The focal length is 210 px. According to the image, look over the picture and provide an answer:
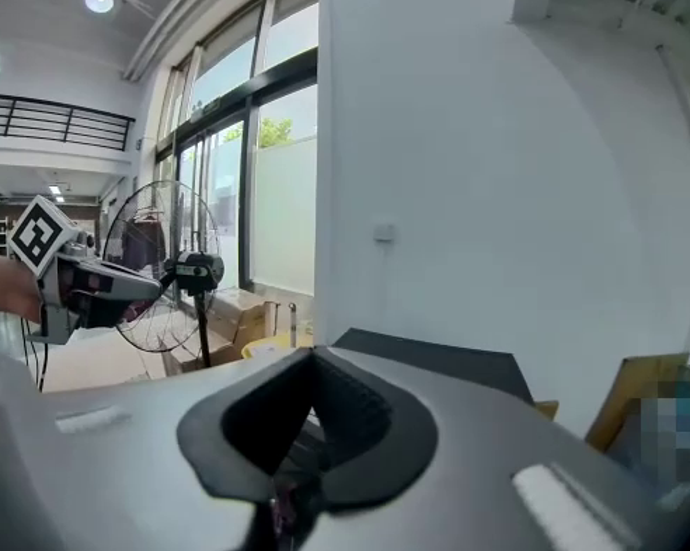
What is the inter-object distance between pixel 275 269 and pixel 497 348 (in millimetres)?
1562

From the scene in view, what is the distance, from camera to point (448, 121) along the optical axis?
2.523 ft

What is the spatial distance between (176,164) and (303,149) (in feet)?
7.58

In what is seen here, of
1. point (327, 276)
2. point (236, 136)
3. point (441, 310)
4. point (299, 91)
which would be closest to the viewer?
point (441, 310)

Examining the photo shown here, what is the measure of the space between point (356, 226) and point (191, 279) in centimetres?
79.0

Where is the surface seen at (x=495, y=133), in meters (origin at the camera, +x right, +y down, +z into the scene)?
(0.663, -0.563, 0.706)

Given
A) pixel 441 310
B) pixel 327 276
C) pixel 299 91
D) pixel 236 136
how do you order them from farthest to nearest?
pixel 236 136
pixel 299 91
pixel 327 276
pixel 441 310

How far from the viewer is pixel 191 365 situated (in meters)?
1.00

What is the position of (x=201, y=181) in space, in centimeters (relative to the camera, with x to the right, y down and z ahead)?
(-166.2, -107.2, 197.8)

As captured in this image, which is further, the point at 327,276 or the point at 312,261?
the point at 312,261

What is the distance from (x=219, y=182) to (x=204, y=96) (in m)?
1.46

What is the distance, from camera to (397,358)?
660 mm

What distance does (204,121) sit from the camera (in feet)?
5.80

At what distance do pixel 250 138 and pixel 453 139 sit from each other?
1665 mm

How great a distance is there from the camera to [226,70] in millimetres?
1600

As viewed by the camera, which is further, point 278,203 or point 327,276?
point 278,203

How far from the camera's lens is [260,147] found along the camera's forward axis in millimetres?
1592

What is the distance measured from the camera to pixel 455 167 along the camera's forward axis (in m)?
0.81

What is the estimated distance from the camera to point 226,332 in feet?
4.33

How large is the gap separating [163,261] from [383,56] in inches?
57.40

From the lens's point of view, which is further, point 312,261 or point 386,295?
point 312,261

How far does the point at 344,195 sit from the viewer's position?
1.03 meters

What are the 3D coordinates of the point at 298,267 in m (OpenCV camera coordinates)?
(-0.357, -0.060, 1.601)
